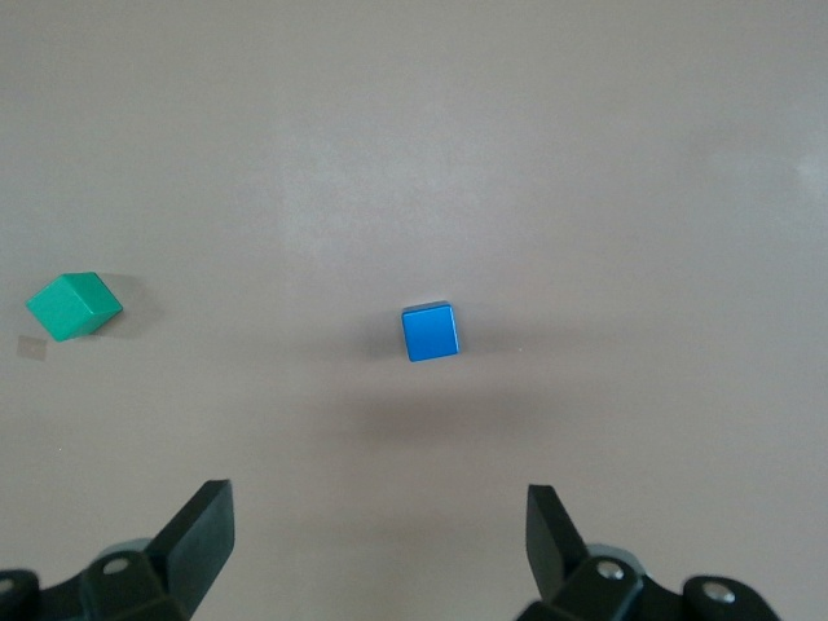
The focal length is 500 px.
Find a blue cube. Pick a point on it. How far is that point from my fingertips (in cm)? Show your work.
Where the fingertips would meet: at (384, 494), depth ≈ 16.4 cm
Blue cube: at (430, 331), depth ≈ 49.1 cm
Ahead = object depth - fingertip depth = 49.1 - 16.4 = 32.7 cm
Right of the fingertips ≈ 2.3 cm
Down from the fingertips ≈ -4.1 cm
Distance = sqrt(ahead^2 + right^2 + down^2) = sqrt(32.7^2 + 2.3^2 + (-4.1)^2) = 33.0 cm
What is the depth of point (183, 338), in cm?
53.8
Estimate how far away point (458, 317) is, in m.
0.54
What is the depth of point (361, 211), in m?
0.52
